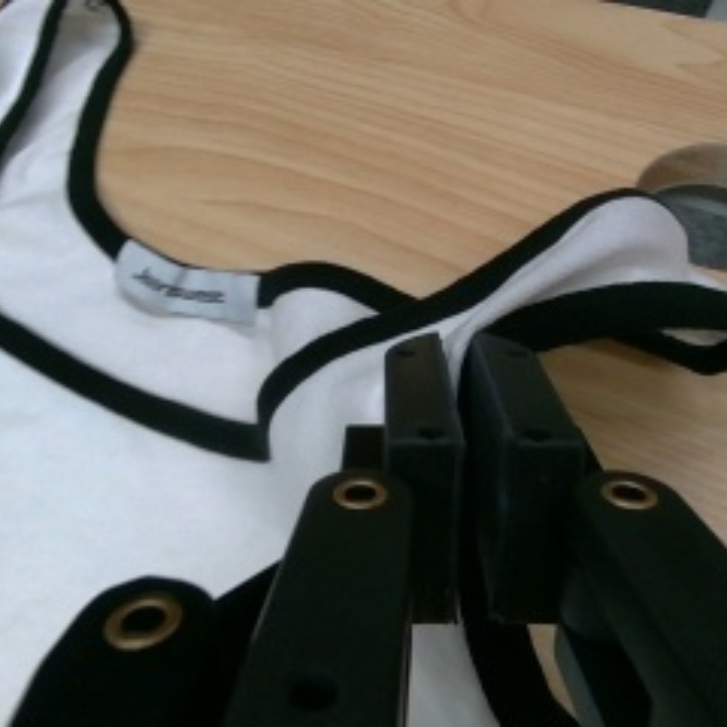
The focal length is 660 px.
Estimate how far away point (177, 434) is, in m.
0.171
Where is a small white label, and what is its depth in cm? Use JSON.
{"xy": [186, 283], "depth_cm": 19.3}
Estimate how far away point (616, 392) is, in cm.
16.5
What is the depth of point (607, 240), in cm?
13.9
